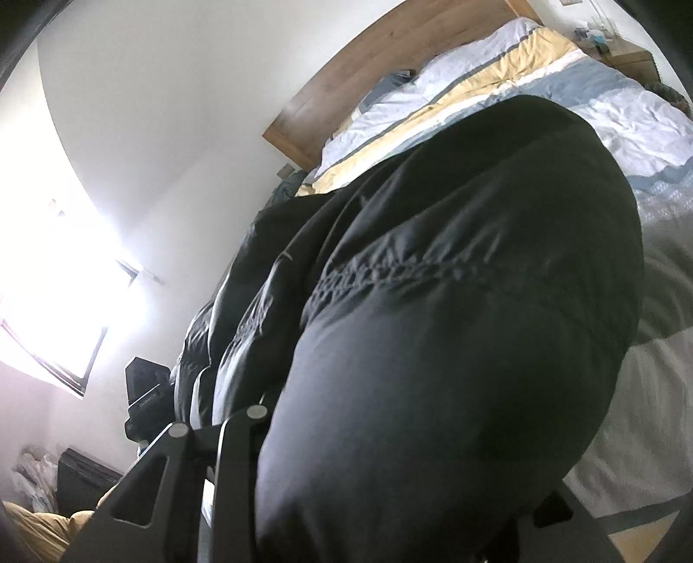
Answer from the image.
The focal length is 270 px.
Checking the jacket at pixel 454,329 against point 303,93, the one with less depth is the jacket at pixel 454,329.
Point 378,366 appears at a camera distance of 7.4 centimetres.
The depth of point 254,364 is 10.6 centimetres.
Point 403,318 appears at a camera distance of 7.8 centimetres.
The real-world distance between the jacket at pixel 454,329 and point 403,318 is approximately 1.6 centimetres.
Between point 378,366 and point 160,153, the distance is 206.0 centimetres.
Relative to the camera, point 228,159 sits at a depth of 172.5 centimetres.
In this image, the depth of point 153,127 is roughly 121.0 centimetres.
